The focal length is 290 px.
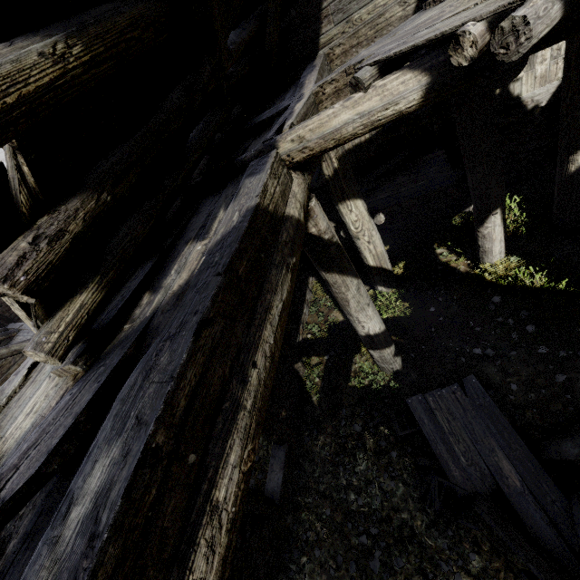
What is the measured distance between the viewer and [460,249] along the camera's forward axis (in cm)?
768

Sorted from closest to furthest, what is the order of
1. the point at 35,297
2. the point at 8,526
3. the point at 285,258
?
the point at 35,297 < the point at 8,526 < the point at 285,258

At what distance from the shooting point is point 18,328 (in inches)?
638

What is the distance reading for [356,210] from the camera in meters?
6.01

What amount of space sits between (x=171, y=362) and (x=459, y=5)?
3.68m

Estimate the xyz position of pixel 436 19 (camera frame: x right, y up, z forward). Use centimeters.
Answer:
(134, 248, 266)

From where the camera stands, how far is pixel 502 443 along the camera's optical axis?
521 cm

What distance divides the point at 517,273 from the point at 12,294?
7262mm

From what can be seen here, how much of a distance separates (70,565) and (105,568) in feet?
0.46

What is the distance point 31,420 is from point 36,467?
1.17 m

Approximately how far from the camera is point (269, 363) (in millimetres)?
2135

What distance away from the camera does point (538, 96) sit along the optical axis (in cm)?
650

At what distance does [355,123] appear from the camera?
10.0 ft

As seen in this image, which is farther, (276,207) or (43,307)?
(276,207)

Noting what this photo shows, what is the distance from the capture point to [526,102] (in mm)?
6617

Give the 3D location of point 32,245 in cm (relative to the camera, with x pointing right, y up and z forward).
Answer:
(-132, 23, 149)

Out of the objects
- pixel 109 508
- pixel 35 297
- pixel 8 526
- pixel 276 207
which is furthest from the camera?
pixel 276 207

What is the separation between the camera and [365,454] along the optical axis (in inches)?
269

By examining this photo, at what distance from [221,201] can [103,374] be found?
2.17 metres

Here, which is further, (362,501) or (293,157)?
(362,501)

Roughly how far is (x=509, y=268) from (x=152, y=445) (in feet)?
24.8

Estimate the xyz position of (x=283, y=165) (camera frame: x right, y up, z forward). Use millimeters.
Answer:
(-79, 1439, 3350)

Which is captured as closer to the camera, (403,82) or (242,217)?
(242,217)
